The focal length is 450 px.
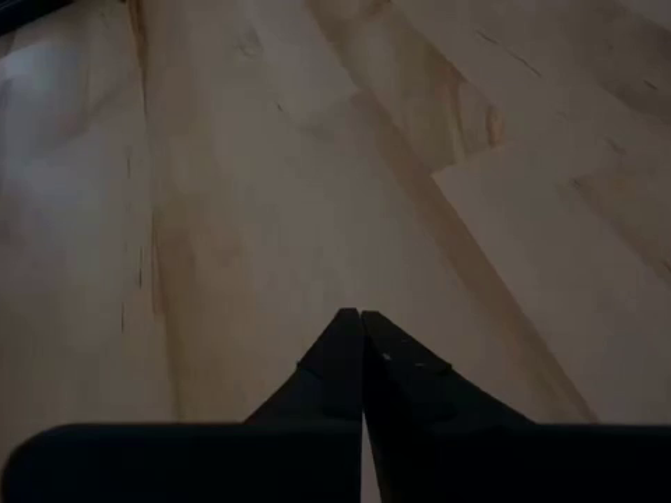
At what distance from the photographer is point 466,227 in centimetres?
19.1

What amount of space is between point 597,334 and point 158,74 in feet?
1.07

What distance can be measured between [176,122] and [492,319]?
0.23 metres

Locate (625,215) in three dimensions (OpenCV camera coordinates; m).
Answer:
(0.112, -0.014, 0.176)

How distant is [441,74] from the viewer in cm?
25.0

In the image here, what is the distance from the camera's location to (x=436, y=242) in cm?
19.1

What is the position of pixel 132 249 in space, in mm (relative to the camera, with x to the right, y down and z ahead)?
(-107, -1, 235)

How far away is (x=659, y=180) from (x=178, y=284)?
8.27 inches

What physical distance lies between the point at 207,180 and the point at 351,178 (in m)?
0.08

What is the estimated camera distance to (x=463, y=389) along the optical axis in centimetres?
6.8

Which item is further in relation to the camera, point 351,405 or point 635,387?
point 635,387

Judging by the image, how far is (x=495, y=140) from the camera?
0.703 ft

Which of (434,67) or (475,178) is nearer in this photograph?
(475,178)

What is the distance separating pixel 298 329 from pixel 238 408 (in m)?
0.04

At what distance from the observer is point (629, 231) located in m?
0.17

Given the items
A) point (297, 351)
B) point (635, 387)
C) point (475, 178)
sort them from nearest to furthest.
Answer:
point (635, 387)
point (297, 351)
point (475, 178)

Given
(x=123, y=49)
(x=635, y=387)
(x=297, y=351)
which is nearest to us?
(x=635, y=387)

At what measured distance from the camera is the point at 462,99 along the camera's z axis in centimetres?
23.5

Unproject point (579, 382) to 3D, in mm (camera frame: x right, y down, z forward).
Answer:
(79, 42, 147)

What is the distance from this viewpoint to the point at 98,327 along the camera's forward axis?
8.29 inches

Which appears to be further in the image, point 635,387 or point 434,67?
point 434,67

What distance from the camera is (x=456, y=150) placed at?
217mm

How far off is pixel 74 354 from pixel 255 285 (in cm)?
9.1
